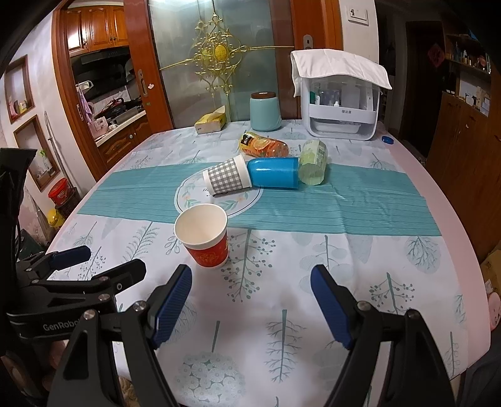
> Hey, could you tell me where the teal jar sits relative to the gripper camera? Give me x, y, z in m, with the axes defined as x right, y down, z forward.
(0.047, -0.359, 0.570)
